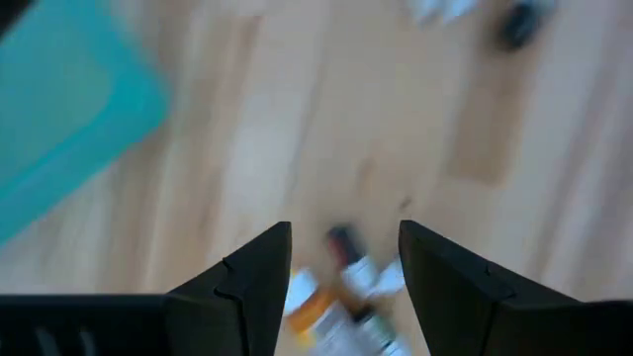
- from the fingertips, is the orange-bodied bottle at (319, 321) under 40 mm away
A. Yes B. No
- B.
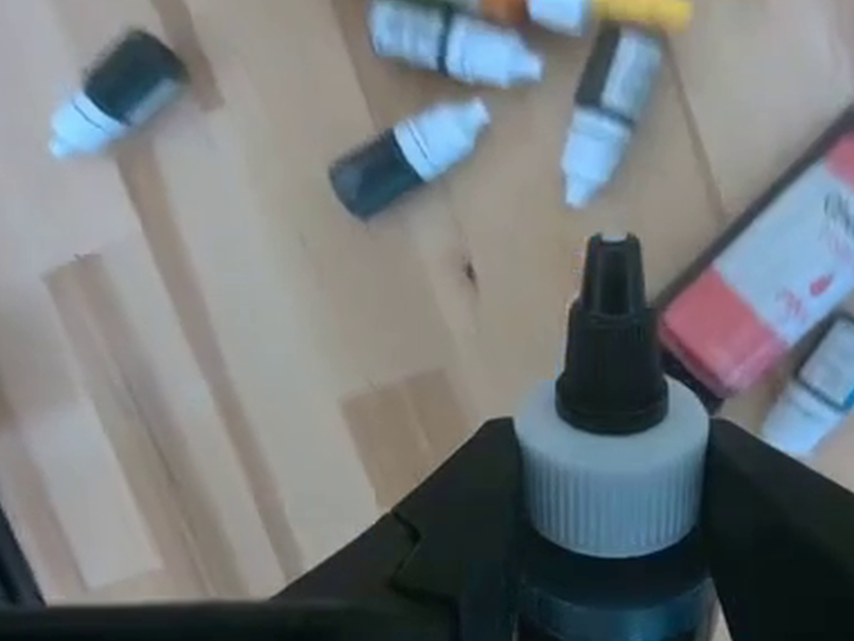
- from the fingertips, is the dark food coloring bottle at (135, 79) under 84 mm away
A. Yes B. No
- B.
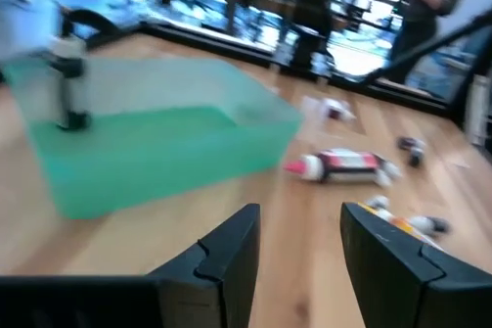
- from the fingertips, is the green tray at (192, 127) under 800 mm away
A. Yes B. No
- A.
